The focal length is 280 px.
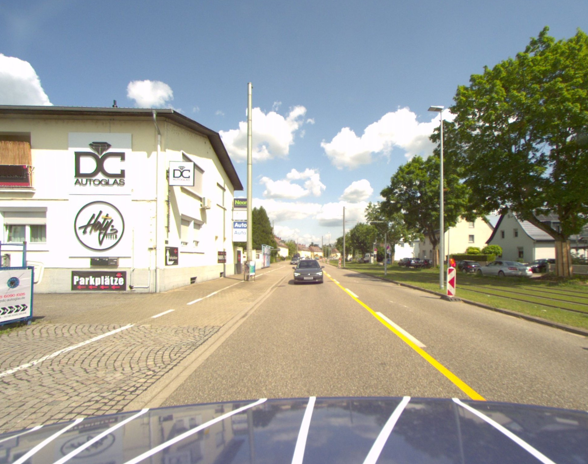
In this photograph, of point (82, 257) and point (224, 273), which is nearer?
point (82, 257)

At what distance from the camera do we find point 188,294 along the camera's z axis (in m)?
11.9

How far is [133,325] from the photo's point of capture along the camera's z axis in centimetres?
691

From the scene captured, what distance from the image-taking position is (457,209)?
3280cm

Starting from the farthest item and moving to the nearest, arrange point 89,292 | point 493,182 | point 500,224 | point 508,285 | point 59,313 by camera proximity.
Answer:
point 500,224 > point 493,182 > point 508,285 > point 89,292 > point 59,313

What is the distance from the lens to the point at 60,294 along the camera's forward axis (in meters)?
11.8

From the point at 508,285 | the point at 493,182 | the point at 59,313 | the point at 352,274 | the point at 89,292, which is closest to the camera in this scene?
the point at 59,313

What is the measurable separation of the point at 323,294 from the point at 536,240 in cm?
3618

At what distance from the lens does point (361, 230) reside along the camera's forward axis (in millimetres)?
66040

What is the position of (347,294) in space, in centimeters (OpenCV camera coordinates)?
(234, 272, 1169)

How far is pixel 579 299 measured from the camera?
32.8 feet

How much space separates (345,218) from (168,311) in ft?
131

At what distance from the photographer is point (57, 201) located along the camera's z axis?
1211cm

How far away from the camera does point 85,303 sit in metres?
10.2

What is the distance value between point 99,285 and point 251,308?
6.78m

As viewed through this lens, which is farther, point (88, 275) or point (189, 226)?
point (189, 226)

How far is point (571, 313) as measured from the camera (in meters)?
7.37

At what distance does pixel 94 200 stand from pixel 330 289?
10.8 m

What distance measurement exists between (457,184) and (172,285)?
29990 millimetres

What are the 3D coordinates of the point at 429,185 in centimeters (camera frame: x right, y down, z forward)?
(1536, -514, 3095)

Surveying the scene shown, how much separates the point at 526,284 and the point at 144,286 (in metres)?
20.4

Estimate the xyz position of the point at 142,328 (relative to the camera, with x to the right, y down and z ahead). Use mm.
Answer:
(-3525, 2284, 6618)

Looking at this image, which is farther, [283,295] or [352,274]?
[352,274]
